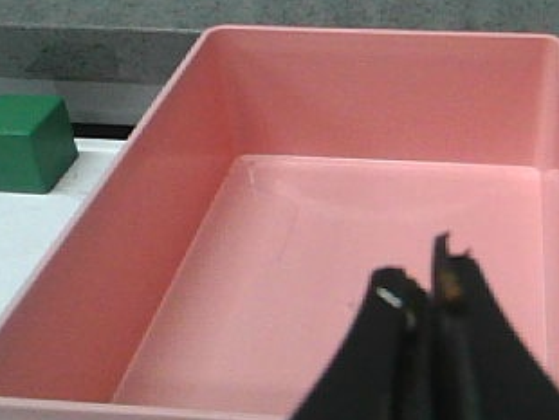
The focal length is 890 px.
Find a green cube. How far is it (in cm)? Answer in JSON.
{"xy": [22, 146], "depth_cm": 59.1}
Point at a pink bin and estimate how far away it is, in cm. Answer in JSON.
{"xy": [302, 159], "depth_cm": 63.3}
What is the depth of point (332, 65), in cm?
59.5
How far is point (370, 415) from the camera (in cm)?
7.9
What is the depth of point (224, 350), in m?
0.478
